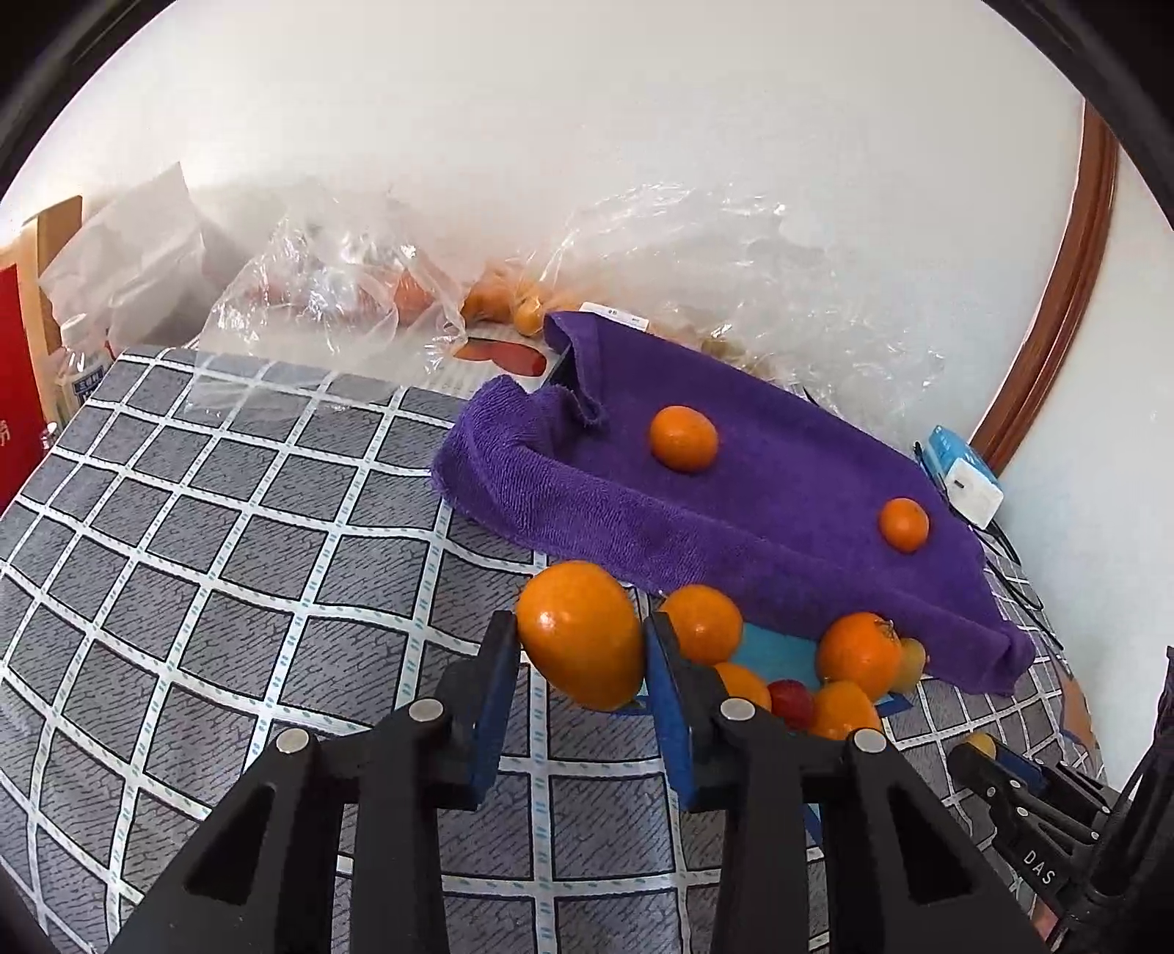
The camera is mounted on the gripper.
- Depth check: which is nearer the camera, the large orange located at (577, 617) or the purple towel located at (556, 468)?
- That's the large orange.
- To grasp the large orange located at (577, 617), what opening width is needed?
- Maybe 2.8cm.
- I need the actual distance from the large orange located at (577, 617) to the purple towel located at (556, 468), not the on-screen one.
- Roughly 7.4cm.
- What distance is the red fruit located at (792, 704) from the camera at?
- Approximately 14.1cm.
